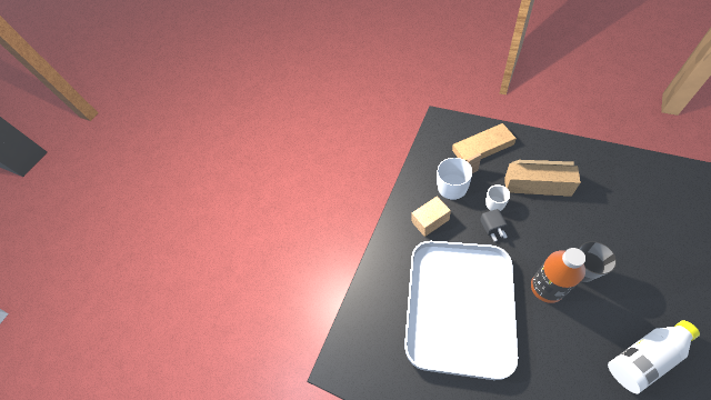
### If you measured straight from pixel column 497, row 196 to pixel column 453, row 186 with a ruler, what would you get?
11 centimeters

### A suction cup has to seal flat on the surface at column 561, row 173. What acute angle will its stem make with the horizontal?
90 deg

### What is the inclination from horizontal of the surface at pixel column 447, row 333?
0 deg

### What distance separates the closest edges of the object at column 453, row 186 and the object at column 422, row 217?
3 centimeters

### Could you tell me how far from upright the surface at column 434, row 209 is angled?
90 deg

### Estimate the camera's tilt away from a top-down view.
32 deg

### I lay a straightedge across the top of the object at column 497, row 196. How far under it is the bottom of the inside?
4 centimeters

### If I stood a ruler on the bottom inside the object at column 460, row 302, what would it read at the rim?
2 centimeters

